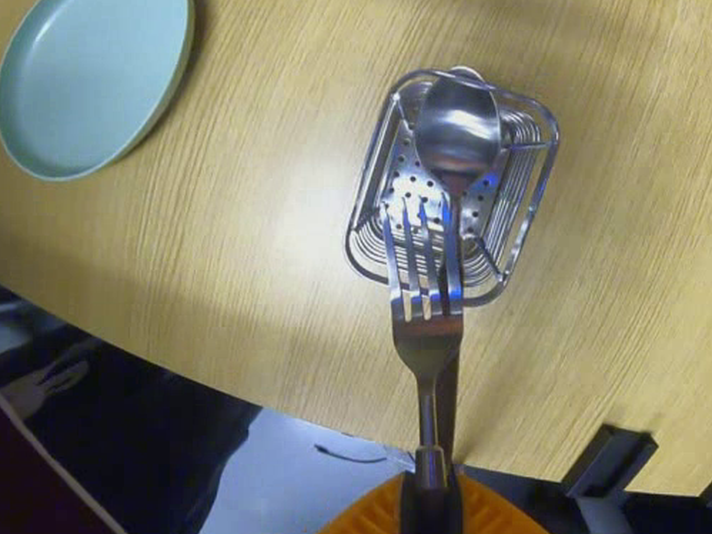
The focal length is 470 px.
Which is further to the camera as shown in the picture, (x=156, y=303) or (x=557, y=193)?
(x=156, y=303)

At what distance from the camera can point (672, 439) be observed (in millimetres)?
289

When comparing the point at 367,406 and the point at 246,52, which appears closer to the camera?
the point at 246,52

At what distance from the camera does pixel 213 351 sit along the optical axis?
33.6 centimetres

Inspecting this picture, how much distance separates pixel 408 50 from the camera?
0.26 meters

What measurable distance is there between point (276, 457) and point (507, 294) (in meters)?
1.00

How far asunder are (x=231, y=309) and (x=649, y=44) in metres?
0.36

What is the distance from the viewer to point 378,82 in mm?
269

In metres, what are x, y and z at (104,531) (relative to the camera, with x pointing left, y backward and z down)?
(0.225, -0.289, 0.244)

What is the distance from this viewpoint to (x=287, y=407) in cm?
34.1

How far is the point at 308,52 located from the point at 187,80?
87mm

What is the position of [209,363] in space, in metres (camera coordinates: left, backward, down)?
(0.115, -0.340, 0.082)

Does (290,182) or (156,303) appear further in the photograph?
(156,303)

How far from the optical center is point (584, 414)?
296mm

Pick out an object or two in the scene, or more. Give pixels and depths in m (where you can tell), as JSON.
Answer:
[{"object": "silver wire cutlery holder", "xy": [410, 177]}, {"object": "round light-wood desk", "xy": [678, 227], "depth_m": 0.257}, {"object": "round pale-blue plate", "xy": [92, 63], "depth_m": 0.286}]

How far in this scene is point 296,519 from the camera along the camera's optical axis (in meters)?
1.12

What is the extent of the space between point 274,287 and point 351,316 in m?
0.06

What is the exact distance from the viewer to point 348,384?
1.065 ft
